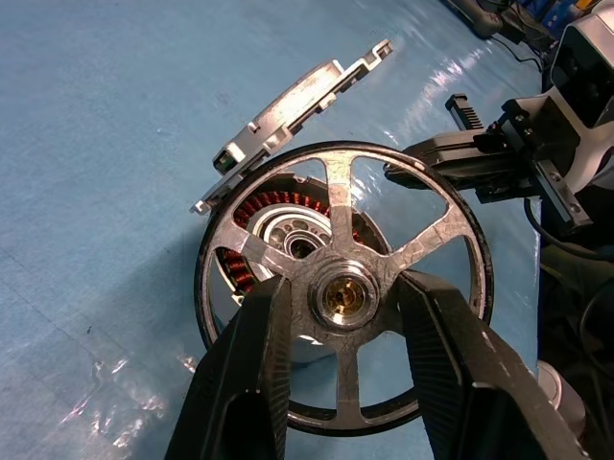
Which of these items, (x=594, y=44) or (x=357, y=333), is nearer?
(x=357, y=333)

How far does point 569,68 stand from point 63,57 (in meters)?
0.272

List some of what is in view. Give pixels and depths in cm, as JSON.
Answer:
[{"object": "spoked rotor", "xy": [344, 287], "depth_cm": 9.7}]

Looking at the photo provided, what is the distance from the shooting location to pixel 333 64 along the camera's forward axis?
0.361 feet

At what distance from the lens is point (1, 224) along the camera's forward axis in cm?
15.1

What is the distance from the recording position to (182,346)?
6.12 inches

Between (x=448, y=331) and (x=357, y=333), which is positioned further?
(x=357, y=333)

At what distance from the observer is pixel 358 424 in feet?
0.319

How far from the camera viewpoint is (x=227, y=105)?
9.86 inches

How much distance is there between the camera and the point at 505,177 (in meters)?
0.216

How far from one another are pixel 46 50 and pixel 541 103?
10.89 inches

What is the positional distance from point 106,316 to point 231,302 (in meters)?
0.054

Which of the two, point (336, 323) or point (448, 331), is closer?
point (448, 331)

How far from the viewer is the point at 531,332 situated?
278 millimetres

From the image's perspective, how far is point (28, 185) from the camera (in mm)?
165

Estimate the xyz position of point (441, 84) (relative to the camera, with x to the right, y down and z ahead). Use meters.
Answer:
(0.161, -0.178, 0.458)

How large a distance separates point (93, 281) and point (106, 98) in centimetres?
11.4

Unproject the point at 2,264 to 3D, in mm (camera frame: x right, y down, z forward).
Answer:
(-117, 12, 143)
